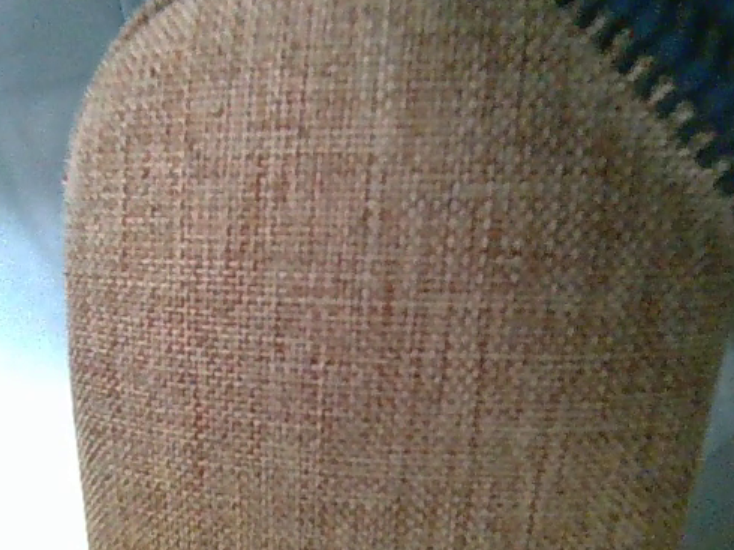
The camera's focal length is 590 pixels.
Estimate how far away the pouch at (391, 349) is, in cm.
6.2
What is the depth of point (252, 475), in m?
0.060
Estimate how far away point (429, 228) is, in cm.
5.5
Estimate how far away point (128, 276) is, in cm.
6.0
